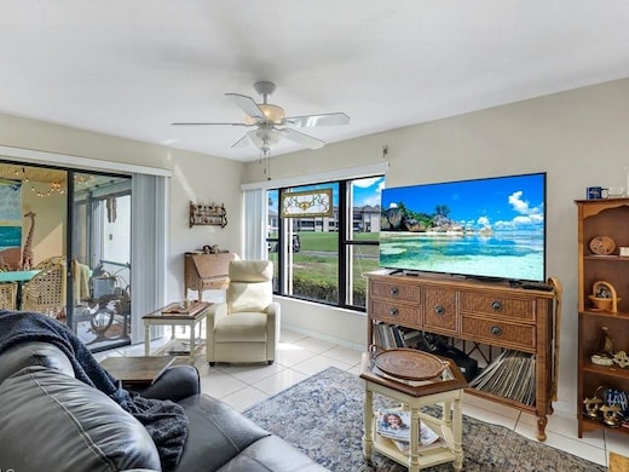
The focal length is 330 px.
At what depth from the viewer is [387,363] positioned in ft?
6.55

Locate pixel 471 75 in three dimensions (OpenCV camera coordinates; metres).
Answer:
(1.09, -1.12, 2.27)

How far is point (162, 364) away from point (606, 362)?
9.51ft

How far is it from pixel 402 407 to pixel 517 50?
8.07 ft

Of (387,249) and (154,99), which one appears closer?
(154,99)

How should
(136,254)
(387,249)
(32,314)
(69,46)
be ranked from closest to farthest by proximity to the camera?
(32,314) → (69,46) → (387,249) → (136,254)

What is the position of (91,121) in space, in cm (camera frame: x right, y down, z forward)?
(-221, -113, 328)

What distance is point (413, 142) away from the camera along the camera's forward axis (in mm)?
3338

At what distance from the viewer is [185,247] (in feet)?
14.7

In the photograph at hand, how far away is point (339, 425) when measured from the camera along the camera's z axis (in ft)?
7.72

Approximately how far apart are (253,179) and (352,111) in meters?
2.38

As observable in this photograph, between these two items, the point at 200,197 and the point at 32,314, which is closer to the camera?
the point at 32,314

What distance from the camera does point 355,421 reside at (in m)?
2.39

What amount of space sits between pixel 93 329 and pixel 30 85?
8.82 feet

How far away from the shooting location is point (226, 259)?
4.57 m

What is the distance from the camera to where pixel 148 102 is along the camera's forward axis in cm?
279

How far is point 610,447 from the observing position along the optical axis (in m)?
2.11

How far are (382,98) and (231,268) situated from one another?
250cm

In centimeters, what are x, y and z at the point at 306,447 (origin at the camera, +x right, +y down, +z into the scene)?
(-5, 134, 212)

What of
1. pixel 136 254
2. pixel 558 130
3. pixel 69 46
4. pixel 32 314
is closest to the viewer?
pixel 32 314

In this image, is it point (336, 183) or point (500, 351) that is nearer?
point (500, 351)

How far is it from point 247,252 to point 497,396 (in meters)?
3.67

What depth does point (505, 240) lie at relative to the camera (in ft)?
8.45
